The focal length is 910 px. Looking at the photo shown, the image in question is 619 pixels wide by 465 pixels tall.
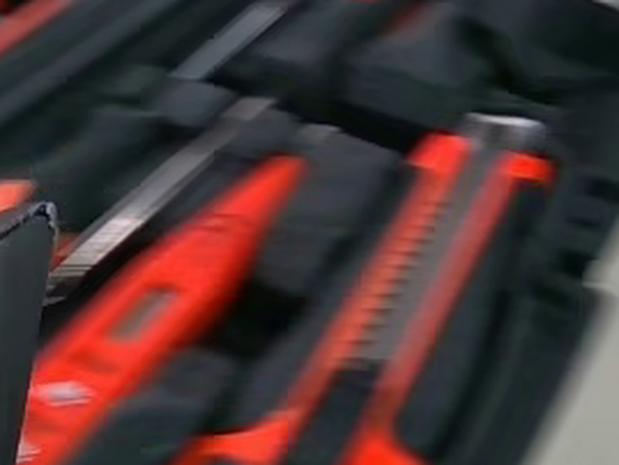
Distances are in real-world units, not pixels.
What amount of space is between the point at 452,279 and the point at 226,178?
0.059 m

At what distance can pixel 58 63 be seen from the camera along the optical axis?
0.781ft

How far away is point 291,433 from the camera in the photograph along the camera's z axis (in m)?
0.167

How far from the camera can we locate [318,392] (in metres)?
0.172

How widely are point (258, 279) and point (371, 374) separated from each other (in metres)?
0.035

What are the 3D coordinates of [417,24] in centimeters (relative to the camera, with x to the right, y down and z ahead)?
(3.2, -6.3, 27.3)

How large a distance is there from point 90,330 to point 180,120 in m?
0.070

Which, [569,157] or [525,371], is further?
[569,157]

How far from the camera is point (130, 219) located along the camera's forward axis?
205 mm

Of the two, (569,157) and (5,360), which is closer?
(5,360)

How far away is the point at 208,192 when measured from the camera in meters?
0.213

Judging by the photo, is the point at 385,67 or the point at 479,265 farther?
the point at 385,67

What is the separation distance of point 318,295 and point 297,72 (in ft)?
0.254

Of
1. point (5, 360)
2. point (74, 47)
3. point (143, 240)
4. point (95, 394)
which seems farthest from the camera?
point (74, 47)

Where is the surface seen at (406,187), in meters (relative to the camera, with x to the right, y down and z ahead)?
(0.023, -0.011, 0.221)

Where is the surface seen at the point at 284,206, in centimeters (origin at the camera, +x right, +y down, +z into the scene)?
(-0.6, -0.6, 20.9)

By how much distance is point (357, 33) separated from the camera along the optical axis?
0.266 metres

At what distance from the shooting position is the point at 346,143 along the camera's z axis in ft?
0.748

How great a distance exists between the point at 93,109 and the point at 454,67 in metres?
0.100

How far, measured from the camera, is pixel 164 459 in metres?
0.163

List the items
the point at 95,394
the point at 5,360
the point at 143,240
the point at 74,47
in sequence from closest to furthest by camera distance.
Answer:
the point at 5,360
the point at 95,394
the point at 143,240
the point at 74,47

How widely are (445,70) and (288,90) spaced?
4.5cm

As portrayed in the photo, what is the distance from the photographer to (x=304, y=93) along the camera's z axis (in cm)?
24.7
